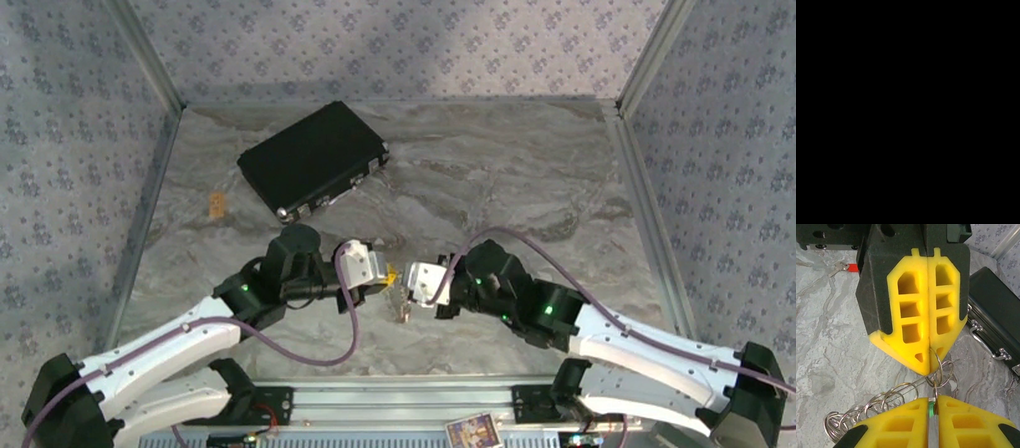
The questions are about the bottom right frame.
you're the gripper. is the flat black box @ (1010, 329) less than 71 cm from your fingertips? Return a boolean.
True
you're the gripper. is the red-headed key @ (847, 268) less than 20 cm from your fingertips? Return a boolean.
False
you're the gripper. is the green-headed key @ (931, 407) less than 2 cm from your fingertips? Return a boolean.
True
